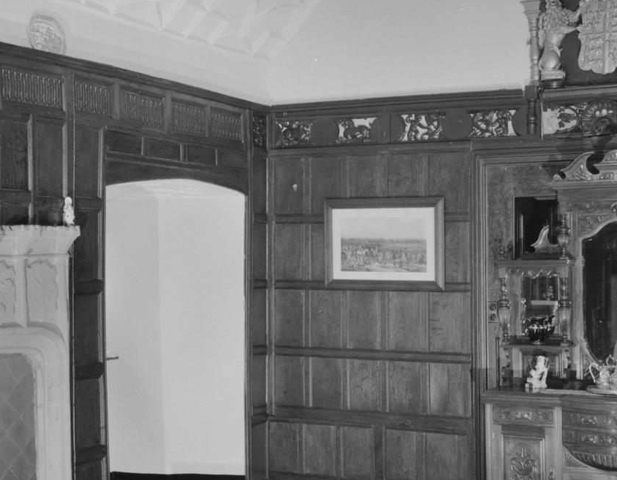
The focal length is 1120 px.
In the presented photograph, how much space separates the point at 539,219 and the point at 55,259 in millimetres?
4095

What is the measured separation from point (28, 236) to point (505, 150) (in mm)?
4181

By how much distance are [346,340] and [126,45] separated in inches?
131

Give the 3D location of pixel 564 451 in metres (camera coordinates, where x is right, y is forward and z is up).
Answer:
(1.90, 8.42, -1.58)

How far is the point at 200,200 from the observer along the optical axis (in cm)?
999

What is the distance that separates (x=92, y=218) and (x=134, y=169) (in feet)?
2.08

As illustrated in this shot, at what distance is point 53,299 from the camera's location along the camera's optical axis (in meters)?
7.22

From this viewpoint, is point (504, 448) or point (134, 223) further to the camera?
point (134, 223)

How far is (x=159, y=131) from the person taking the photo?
8.40m

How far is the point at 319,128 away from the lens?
993cm

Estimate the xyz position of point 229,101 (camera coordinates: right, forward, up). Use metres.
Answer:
(-0.67, 9.38, 1.17)

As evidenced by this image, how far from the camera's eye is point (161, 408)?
10083 mm

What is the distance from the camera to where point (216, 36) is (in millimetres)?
9161

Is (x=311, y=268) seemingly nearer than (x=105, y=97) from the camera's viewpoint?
No

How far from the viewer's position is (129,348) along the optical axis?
33.7ft

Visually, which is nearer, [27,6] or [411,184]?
[27,6]

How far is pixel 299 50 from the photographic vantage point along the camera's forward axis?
10.0m

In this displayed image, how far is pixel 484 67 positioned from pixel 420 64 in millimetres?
557

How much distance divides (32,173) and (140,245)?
311cm

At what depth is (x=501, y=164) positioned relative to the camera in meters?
9.29

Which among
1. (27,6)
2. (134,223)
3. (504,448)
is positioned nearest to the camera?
(27,6)

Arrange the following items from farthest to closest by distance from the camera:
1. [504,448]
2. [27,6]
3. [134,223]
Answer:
[134,223] > [504,448] > [27,6]

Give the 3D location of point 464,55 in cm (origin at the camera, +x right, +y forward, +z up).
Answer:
(131, 940, 155)
